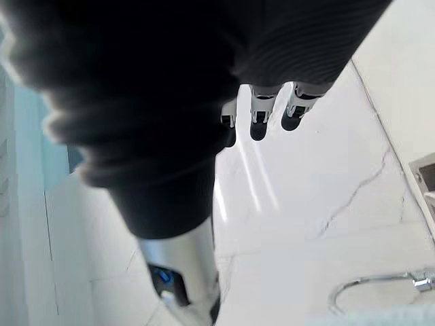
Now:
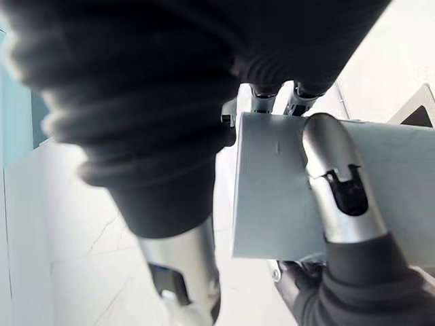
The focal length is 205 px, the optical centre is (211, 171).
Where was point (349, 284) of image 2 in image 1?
out of view
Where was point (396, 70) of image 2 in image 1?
out of view
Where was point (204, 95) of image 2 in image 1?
on the gripper
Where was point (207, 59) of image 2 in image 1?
on the gripper
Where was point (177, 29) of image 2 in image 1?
on the gripper
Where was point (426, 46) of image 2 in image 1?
out of view
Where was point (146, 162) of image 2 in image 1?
on the gripper
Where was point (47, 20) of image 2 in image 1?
on the gripper
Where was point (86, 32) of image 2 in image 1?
on the gripper
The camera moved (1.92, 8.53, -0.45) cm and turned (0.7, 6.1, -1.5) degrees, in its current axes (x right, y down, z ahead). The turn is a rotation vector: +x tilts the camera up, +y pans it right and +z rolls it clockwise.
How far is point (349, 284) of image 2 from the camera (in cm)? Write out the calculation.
Match in image 1: out of view, so can't triangulate
Estimated depth ~ 7.0 cm
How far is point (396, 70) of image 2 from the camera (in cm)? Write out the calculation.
Match in image 1: out of view, so can't triangulate
Estimated depth ~ 30.6 cm
